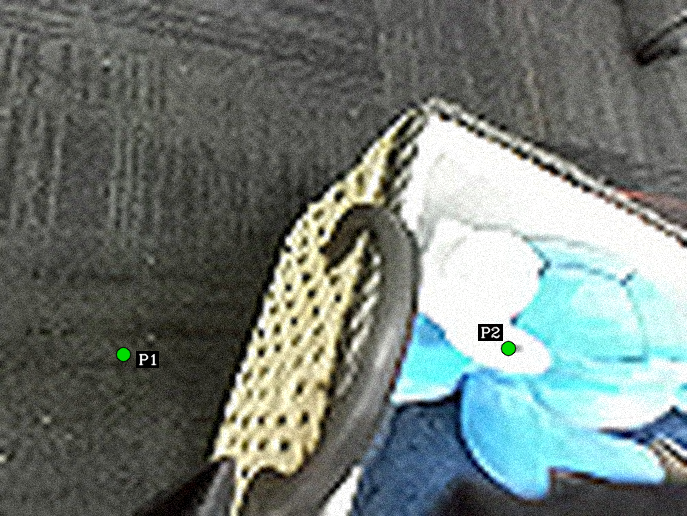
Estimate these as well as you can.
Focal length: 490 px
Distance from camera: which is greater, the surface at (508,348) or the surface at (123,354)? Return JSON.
{"estimate": "surface at (123,354)"}
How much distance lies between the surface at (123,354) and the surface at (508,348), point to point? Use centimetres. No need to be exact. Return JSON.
{"estimate_cm": 24}
